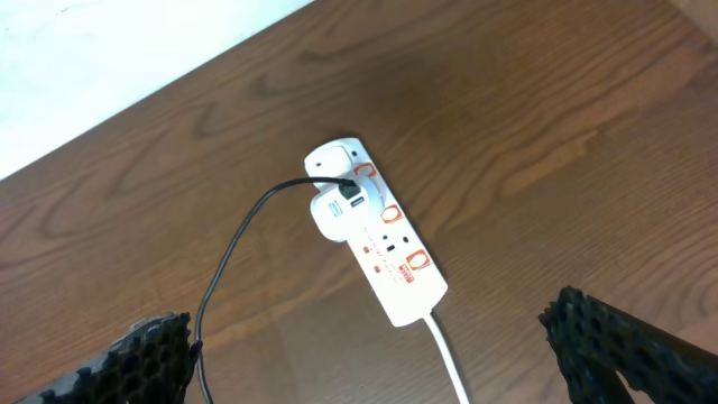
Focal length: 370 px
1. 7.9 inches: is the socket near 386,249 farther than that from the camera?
yes
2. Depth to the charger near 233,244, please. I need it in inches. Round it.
The camera is 16 inches from the charger near 233,244.
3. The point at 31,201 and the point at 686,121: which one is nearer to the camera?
Closer: the point at 686,121
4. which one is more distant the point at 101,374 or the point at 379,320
The point at 379,320 is more distant.
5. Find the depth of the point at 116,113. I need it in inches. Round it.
20 inches, roughly.
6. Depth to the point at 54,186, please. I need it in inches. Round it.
That's 19 inches.
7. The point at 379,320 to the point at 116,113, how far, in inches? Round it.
I'd say 18 inches.
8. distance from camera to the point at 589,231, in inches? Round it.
I'd say 14 inches.
